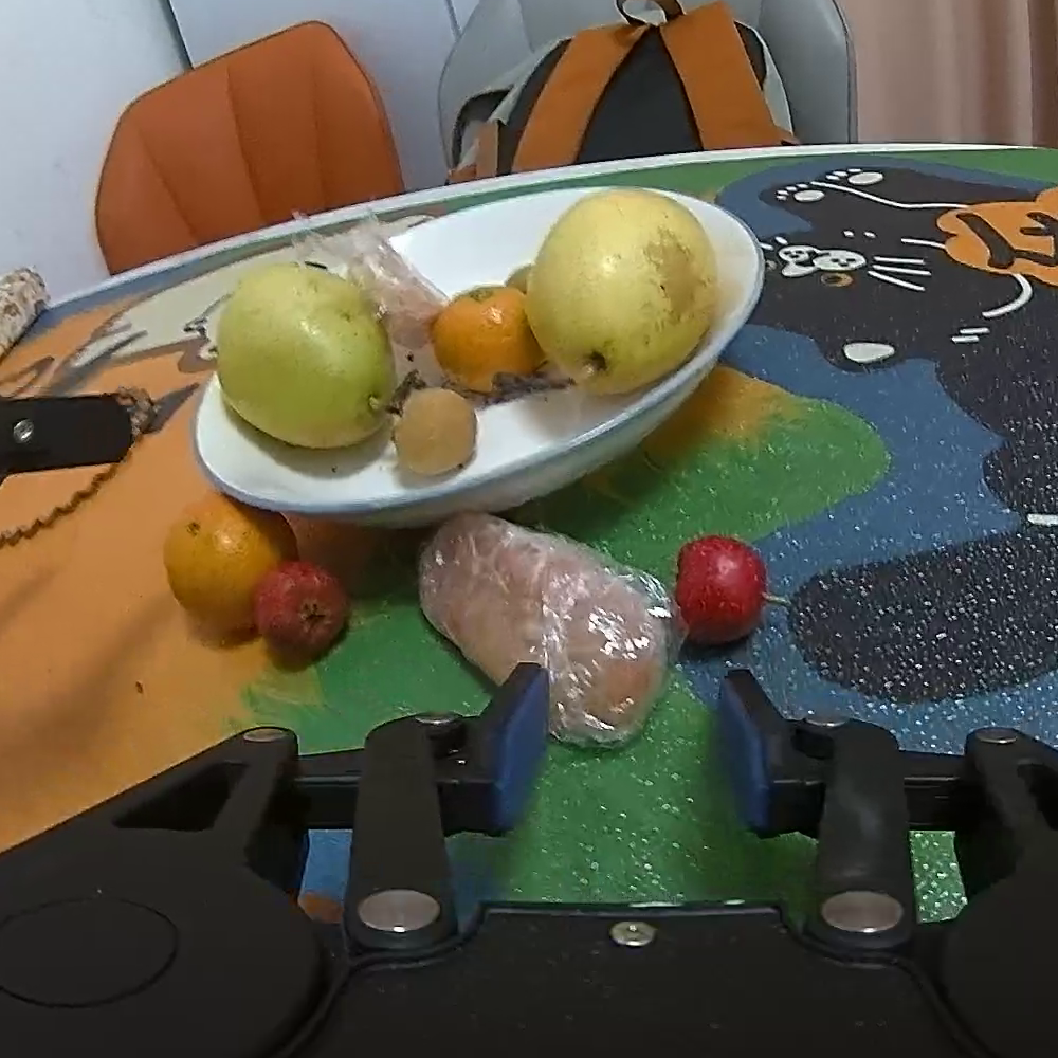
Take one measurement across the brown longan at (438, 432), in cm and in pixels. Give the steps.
True span ≈ 2.9 cm
Edge pixels: (390, 437), (478, 428)
Span in pixels = sqrt((478 - 390)^2 + (437 - 428)^2) = 88 px
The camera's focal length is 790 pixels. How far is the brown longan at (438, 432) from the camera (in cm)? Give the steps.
Distance = focal length * true span / span in pixels = 790 * 2.9 / 88 = 26.0 cm
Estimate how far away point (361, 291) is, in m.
0.255
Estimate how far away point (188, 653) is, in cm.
21.9
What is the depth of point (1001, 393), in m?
0.237
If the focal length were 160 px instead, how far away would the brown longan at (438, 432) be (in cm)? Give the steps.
Distance = focal length * true span / span in pixels = 160 * 2.9 / 88 = 5.3 cm
